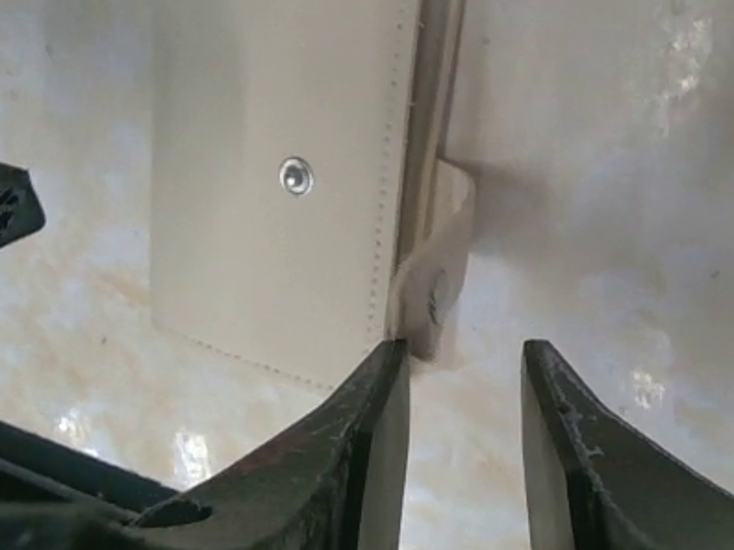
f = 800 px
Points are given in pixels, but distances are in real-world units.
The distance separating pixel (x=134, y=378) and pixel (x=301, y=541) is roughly 8.4 inches.
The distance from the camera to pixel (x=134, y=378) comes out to 10.4 inches.
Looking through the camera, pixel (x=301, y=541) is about 2.5 inches away.
